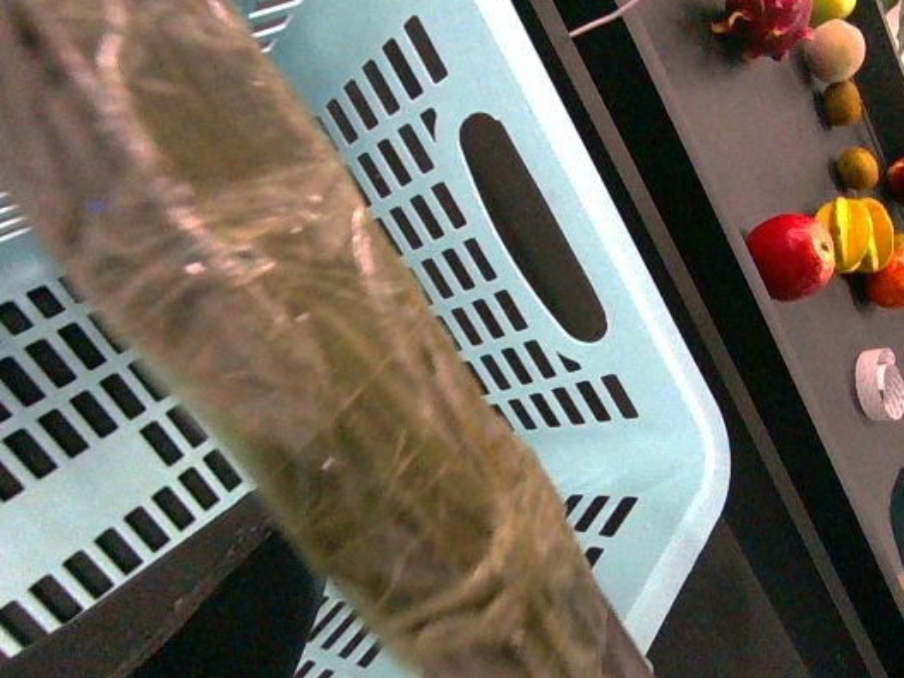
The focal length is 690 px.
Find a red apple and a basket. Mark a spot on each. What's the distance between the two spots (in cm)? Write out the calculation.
Red apple: pixel (791, 246), depth ≈ 73.3 cm
Basket: pixel (395, 31), depth ≈ 27.1 cm
Offset across the image ≈ 32.2 cm
Depth offset = 73.3 − 27.1 = 46.2 cm
Distance = √(offset across the image² + depth offset²) = √(32.2² + 46.2²) = 56.3 cm
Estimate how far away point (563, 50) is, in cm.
46.6
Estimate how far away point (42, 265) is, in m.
0.299
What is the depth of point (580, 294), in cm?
30.3
